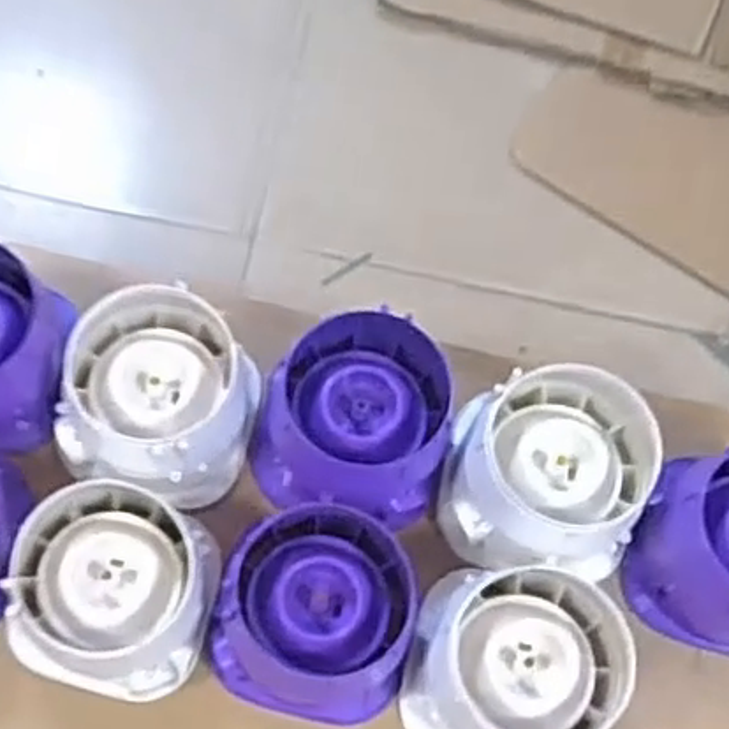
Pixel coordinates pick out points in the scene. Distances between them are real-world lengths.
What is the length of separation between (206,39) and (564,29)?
1.299 feet

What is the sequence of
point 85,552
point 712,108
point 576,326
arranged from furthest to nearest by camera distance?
point 712,108 → point 576,326 → point 85,552

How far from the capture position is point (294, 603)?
74.1 cm

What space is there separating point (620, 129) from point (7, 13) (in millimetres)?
690

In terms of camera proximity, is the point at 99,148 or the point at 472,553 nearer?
the point at 472,553

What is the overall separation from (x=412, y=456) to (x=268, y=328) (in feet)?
0.685

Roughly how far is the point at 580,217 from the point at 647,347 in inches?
6.43

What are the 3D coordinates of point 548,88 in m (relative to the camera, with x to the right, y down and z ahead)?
(0.196, -0.297, 1.308)

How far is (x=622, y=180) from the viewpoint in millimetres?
1297

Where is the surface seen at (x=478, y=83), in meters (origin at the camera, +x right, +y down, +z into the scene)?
(0.120, -0.303, 1.299)

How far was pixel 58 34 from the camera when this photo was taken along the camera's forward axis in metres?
1.281

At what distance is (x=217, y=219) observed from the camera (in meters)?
1.225

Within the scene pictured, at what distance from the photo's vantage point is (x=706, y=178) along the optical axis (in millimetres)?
1306

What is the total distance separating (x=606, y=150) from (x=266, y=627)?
0.768 meters

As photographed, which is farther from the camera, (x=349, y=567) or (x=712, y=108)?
(x=712, y=108)

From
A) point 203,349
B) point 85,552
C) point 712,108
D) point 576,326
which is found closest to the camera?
point 85,552

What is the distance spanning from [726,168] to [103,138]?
26.71 inches

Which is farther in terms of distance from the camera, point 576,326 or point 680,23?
point 680,23

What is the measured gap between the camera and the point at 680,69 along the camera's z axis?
4.335 feet

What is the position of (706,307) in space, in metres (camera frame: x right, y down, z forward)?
(0.341, -0.054, 1.203)

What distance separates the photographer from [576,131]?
1304 mm

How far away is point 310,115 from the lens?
126.2cm

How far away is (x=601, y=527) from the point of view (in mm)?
783
